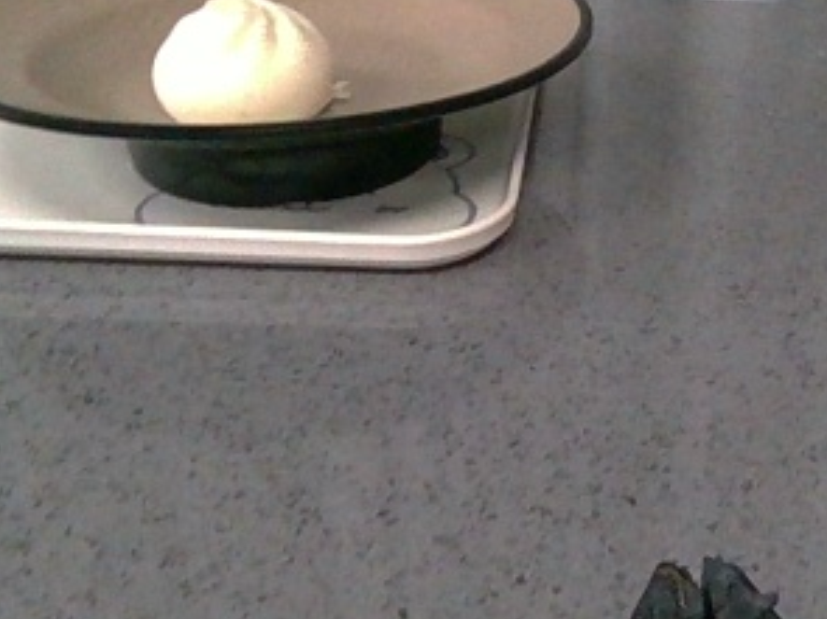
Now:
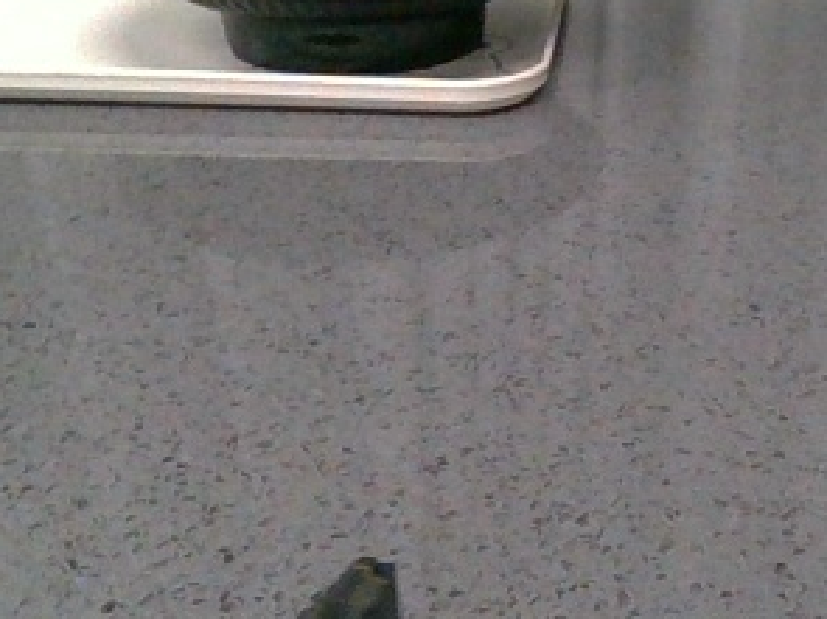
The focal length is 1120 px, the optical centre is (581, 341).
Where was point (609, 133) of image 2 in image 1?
[593, 298]
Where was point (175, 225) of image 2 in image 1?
[31, 479]
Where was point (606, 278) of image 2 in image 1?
[591, 579]
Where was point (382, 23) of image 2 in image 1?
[314, 147]
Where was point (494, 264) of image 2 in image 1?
[444, 554]
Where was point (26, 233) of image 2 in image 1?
out of view
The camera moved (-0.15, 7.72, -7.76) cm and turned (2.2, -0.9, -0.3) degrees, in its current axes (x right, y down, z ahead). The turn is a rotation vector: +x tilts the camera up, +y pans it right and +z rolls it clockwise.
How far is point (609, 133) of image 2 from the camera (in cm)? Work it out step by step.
Match in image 1: (593, 298)
Lens distortion: small
With the camera's turn undone = (593, 298) rotated by (-2.2, 0.9, 0.3) degrees = (611, 341)
Disparity in y = 341 − 133 = 208 px
Pixels from centre = 341 − 341 = 0 px
Depth = (focal length × move down − pixels from centre × move ahead) ÷ disparity = (1120 × 7.72 − 0 × (-7.76)) ÷ 208 = (8646.4 − 0) ÷ 208 = 8646.4 ÷ 208 = 41.6 cm
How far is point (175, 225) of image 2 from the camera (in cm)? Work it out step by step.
Match in image 1: (31, 479)
Lens distortion: small
With the camera's turn undone = (31, 479) rotated by (-2.2, 0.9, 0.3) degrees = (49, 519)
Disparity in y = 519 − 225 = 294 px
Pixels from centre = 519 − 341 = 178 px
Depth = (focal length × move down − pixels from centre × move ahead) ÷ disparity = (1120 × 7.72 − 178 × (-7.76)) ÷ 294 = (8646.4 − (-1381.28)) ÷ 294 = 10027.68 ÷ 294 = 34.1 cm
